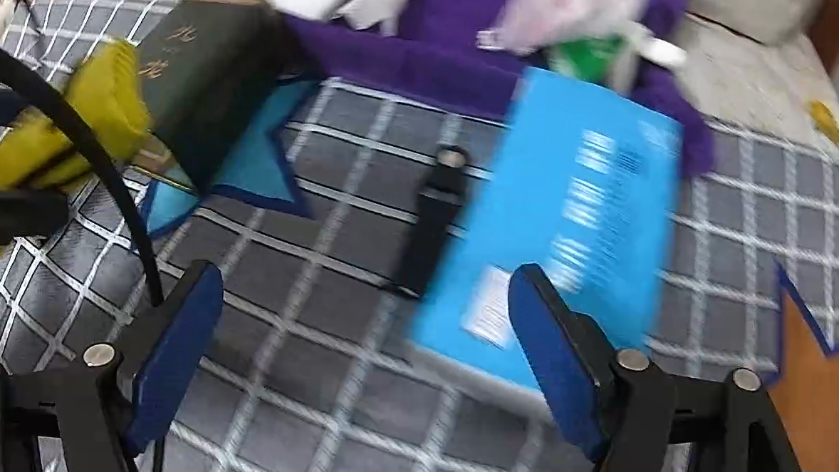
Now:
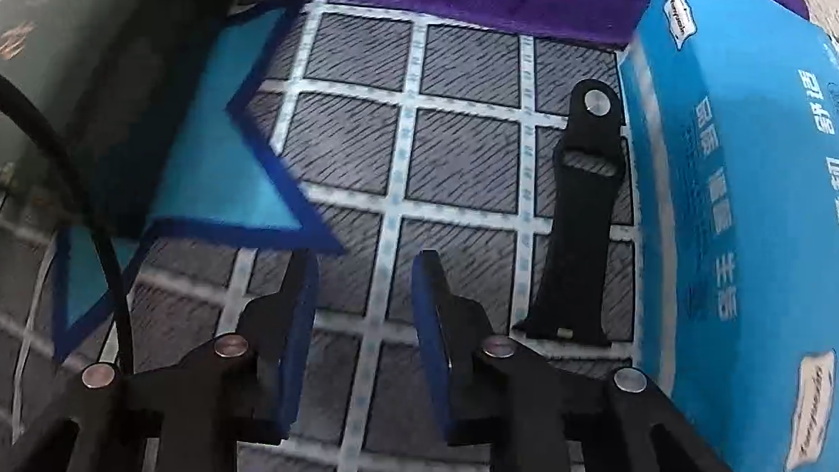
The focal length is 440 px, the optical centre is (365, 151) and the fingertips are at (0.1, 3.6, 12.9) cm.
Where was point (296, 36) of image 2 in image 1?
[315, 98]
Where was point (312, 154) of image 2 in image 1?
[308, 164]
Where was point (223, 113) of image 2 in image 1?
[263, 135]
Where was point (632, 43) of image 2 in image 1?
[513, 123]
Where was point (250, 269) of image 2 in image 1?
[261, 218]
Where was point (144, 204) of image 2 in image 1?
[209, 175]
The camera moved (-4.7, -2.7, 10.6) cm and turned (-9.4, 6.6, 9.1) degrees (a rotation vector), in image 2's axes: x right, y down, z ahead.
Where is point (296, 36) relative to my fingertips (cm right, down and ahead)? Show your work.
Match in image 1: (315, 98)
Lens distortion: small
With the camera's turn undone = (315, 98) rotated by (9.4, -6.6, -9.1) degrees = (246, 34)
Parallax in x = 246 - 296 = -50 px
Pixels from centre = 246 - 365 = -119 px
Depth = (focal length · move right - pixels from centre · move ahead) / parallax = (440 · (-4.7) - (-119) · 10.6) / (-50) = (-2068 - (-1261.4)) / (-50) = -806.6 / (-50) = 16.1 cm
Right of the camera ≈ -2.6 cm
Down from the camera ≈ -4.4 cm
From the fingertips = (right, down, depth) - fingertips = (-2.6, -4.4, 16.1) - (0.1, 3.6, 12.9) = (-2.7, -8.0, 3.2) cm
Between the fingers? no
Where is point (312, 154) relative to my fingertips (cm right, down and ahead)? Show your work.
Match in image 1: (308, 164)
Lens distortion: small
With the camera's turn undone = (308, 164) rotated by (9.4, -6.6, -9.1) degrees = (252, 104)
Parallax in x = 252 - 312 = -60 px
Pixels from centre = 252 - 365 = -113 px
Depth = (focal length · move right - pixels from centre · move ahead) / parallax = (440 · (-4.7) - (-113) · 10.6) / (-60) = (-2068 - (-1197.8)) / (-60) = -870.2 / (-60) = 14.5 cm
Right of the camera = (x - centre x) · depth / focal length = (312 - 365) · 14.5 / 440 = -1.7 cm
Down from the camera = (y - centre y) · depth / focal length = (154 - 151) · 14.5 / 440 = 0.1 cm
From the fingertips = (right, down, depth) - fingertips = (-1.7, 0.1, 14.5) - (0.1, 3.6, 12.9) = (-1.8, -3.5, 1.6) cm
Between the fingers? no
